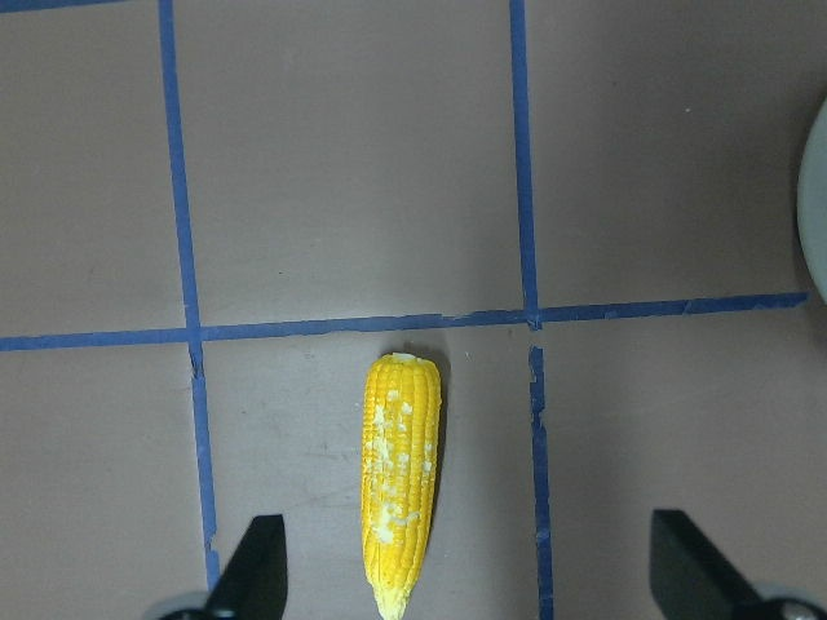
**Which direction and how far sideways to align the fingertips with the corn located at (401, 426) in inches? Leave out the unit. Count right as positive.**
-0.9

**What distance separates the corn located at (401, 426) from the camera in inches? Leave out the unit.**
14.7

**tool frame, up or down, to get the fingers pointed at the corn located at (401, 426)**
down

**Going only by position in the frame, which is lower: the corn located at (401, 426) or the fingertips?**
the fingertips

